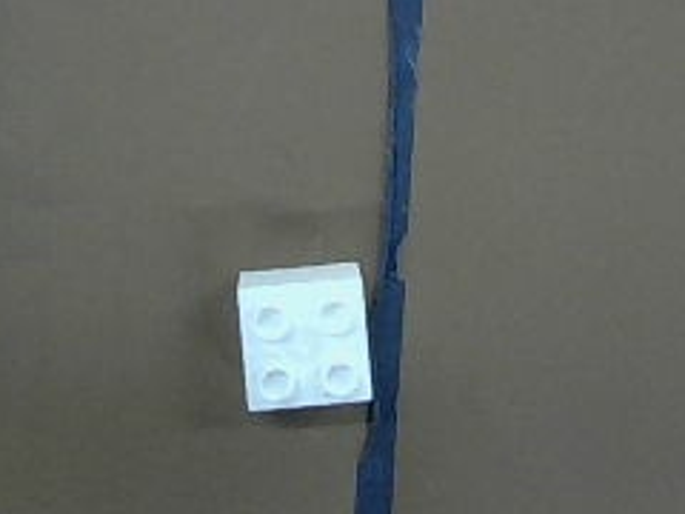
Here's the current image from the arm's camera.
Question: The white block @ (301,312) — how wide is it in reality? Reply in plain English.
Answer: It's about 3.1 centimeters across.

Question: Estimate the camera's range to the white block @ (301,312). Reply in plain English.
Answer: I'd estimate 33.8 centimeters.

